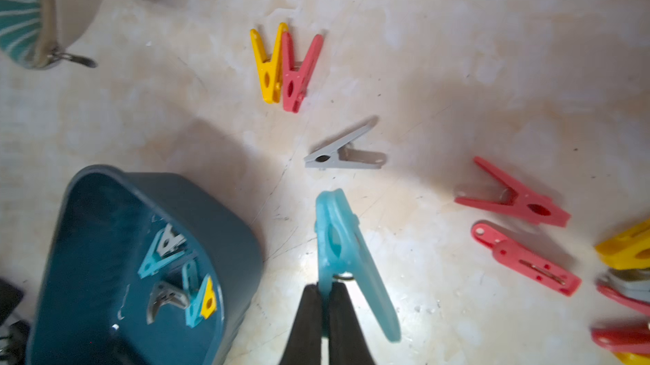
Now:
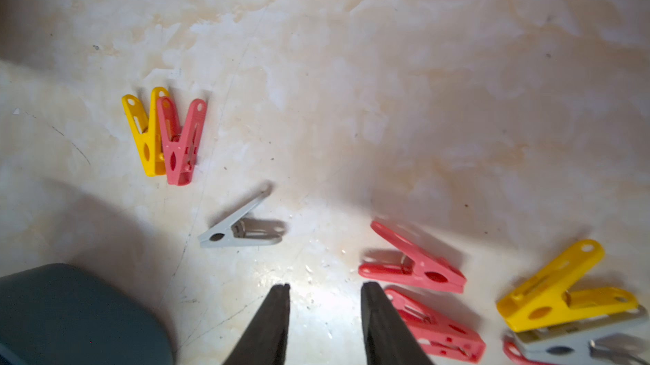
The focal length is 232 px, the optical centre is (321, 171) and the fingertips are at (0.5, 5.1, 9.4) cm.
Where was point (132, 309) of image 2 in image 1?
[235, 217]
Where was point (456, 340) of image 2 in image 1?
[554, 269]
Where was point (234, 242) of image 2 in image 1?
[339, 164]
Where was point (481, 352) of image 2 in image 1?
[575, 287]
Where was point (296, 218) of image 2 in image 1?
[395, 150]
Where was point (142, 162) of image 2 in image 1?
[261, 88]
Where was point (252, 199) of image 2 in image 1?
[354, 130]
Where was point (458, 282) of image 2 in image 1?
[562, 217]
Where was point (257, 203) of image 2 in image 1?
[362, 133]
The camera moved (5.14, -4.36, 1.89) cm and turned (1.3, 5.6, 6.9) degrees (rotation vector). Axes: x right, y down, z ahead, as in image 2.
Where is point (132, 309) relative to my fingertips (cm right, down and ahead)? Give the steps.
Same point in image 1: (235, 217)
Lens distortion: small
Without the rotation = (235, 217) rotated by (-1.3, -5.6, -6.9) degrees = (215, 236)
Disparity in x = 215 - 132 = 83 px
Pixels from centre = 215 - 321 = -106 px
Depth = (focal length * move right - pixels from centre * move ahead) / disparity = (232 * 5.14 - (-106) * 1.89) / 83 = (1192.48 - (-200.34)) / 83 = 1392.82 / 83 = 16.8 cm
Right of the camera: about -13.8 cm
Down from the camera: about 9.5 cm
From the fingertips = (right, down, depth) - fingertips = (-13.8, 9.5, 16.8) - (0.5, 5.1, 9.4) = (-14.3, 4.4, 7.4) cm
Between the fingers? no
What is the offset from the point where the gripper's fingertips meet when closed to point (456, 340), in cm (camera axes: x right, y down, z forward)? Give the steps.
Same point in image 1: (554, 269)
Lens distortion: small
Without the rotation = (554, 269) rotated by (-1.3, -5.6, -6.9) degrees = (523, 241)
Disparity in y = 241 - 340 = -99 px
Pixels from centre = 241 - 171 = 70 px
Depth = (focal length * move down - pixels from centre * move ahead) / disparity = (232 * (-4.36) - 70 * 1.89) / (-99) = (-1011.52 - 132.3) / (-99) = -1143.82 / (-99) = 11.6 cm
Right of the camera: about 6.8 cm
Down from the camera: about 8.0 cm
From the fingertips = (right, down, depth) - fingertips = (6.8, 8.0, 11.6) - (0.5, 5.1, 9.4) = (6.3, 2.9, 2.2) cm
Between the fingers? no
